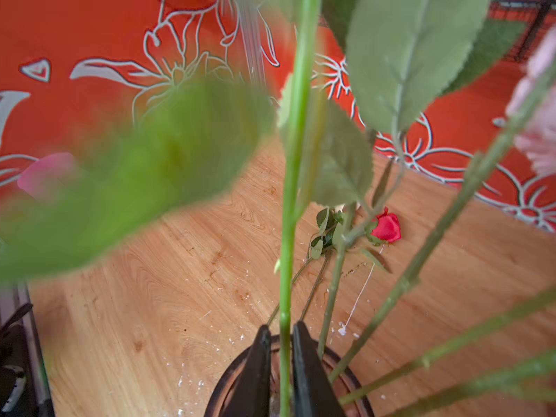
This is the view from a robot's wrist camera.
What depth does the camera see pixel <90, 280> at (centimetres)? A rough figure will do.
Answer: approx. 45 centimetres
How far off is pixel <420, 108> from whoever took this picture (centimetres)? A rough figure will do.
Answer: approx. 9 centimetres
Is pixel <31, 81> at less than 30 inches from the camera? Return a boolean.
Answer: true
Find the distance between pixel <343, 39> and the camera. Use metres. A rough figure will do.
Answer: approx. 0.08 metres
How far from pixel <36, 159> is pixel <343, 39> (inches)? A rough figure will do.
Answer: approx. 26 inches
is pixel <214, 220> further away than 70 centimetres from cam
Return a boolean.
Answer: false
